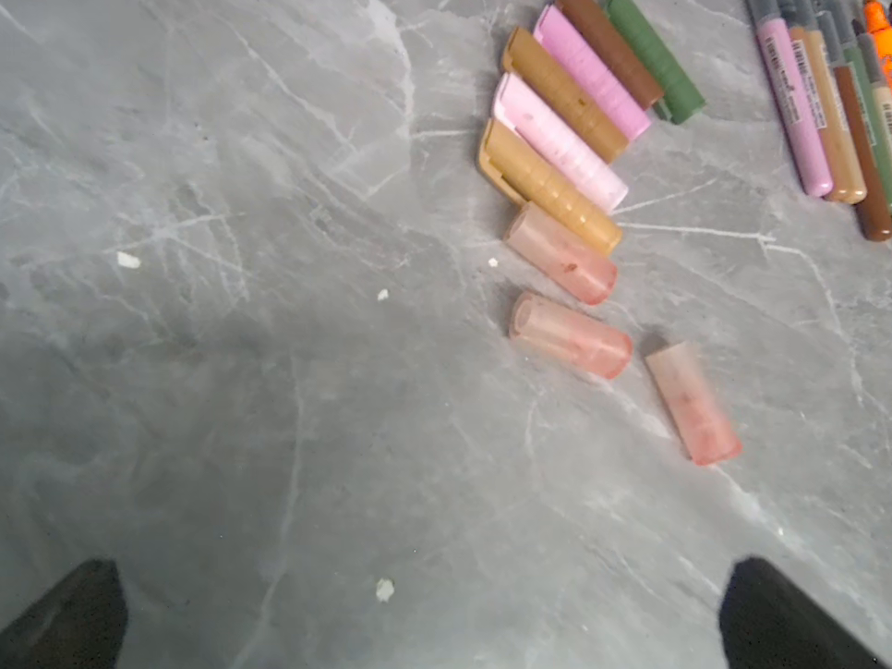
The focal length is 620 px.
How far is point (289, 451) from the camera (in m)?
0.16
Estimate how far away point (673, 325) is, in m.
0.22
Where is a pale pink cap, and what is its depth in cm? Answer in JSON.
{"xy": [548, 326], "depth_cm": 18.9}
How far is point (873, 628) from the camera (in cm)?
21.0
